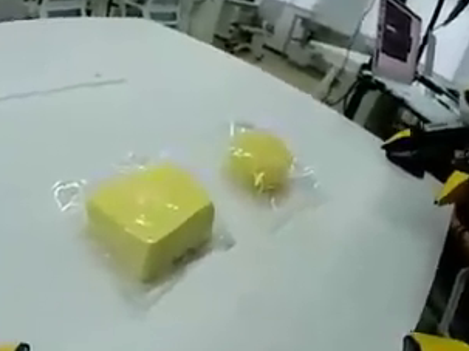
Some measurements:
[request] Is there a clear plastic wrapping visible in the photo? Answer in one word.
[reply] Yes
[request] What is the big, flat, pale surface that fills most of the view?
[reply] A white table
[request] I need to know which is nearer the camera, the round block at pixel (259, 158) or the square block at pixel (149, 218). Format: JSON
[reply] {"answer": "square block"}
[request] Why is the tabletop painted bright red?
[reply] It isn't red; it's white.
[request] What's the minimum gripper opening that fits around the square block at pixel (149, 218)? In cm, please. Format: JSON
[reply] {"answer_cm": 10.3}
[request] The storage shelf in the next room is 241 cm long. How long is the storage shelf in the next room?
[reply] 241 cm
